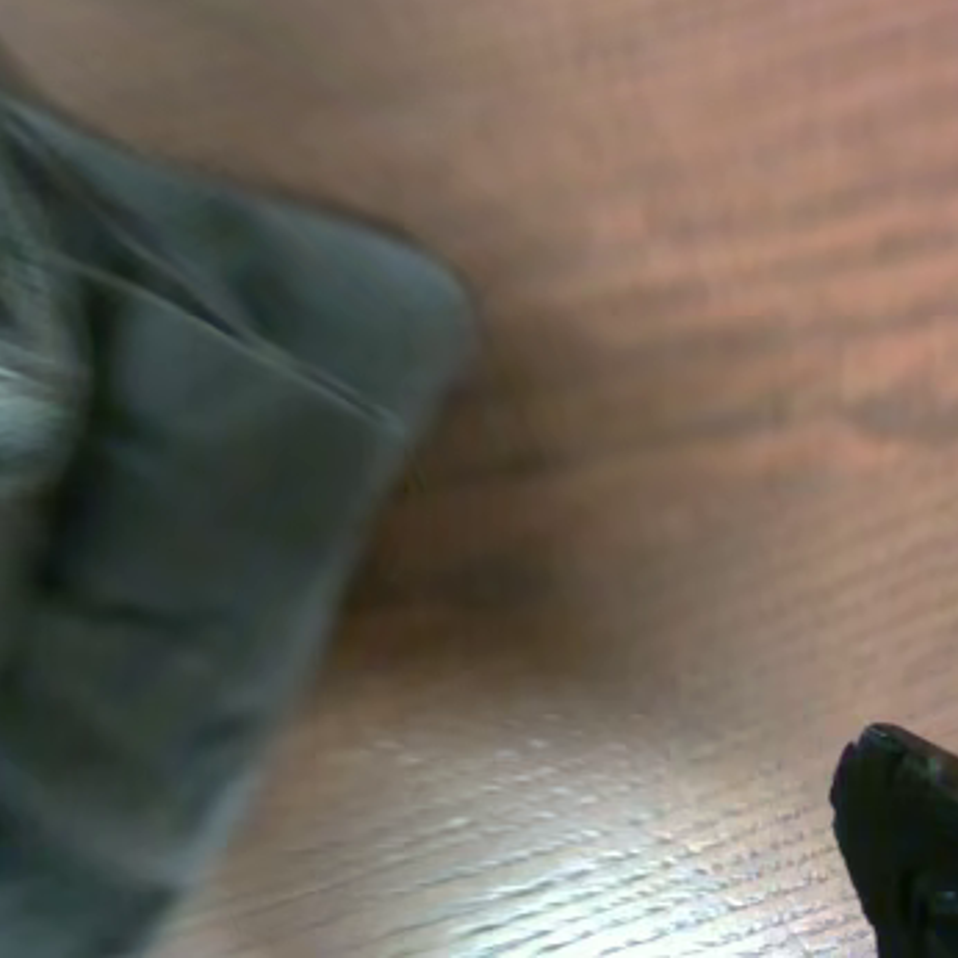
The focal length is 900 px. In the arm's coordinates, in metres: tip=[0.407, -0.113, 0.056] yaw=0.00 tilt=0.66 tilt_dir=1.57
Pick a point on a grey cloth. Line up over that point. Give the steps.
Grey cloth: pixel (76, 610)
Spot straight below the gripper: (403, 725)
Gap right in the picture: about -0.059 m
Gap up in the picture: about 0.020 m
Picture right, in the arm's axes = (cos(yaw), sin(yaw)) = (cos(0.00), sin(0.00)) = (1.000, 0.000)
Picture up, in the arm's axes = (-sin(yaw), cos(yaw)) = (0.000, 1.000)
Move = gap right * picture right + gap up * picture up = -0.059 * (1.000, 0.000) + 0.020 * (0.000, 1.000) = (-0.059, 0.020) m
Target = tip + move = (0.407, -0.113) + (-0.059, 0.020) = (0.348, -0.093) m
Distance to move = sqrt((-0.059)^2 + 0.020^2) = 0.062 m
Lined up to begin with (within 0.02 m)? 0.062 >= 0.02, so no
